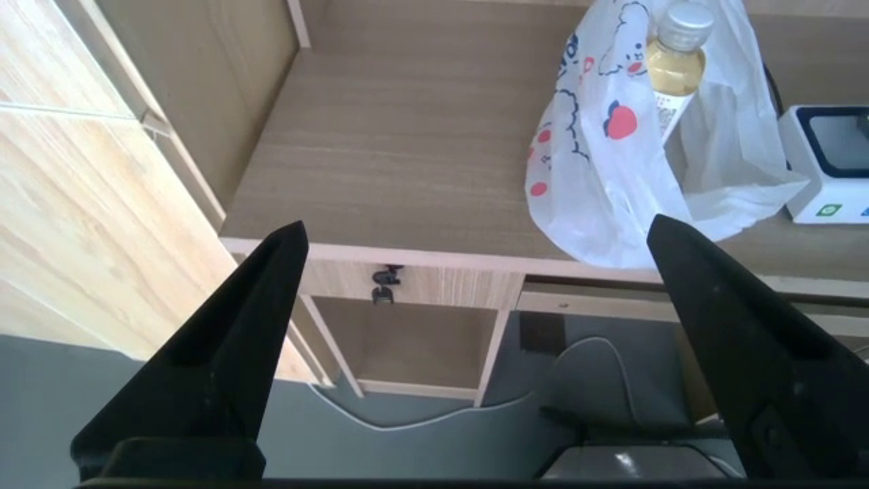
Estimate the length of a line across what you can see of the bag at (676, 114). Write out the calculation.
Actual size ≈ 24.6 cm
Endpoints: (529, 167), (764, 84)
Apparent size = √((764 - 529)² + (167 - 84)²) = 249 px
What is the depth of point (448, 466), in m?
0.954
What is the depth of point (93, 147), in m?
0.413
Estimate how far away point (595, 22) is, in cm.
39.1
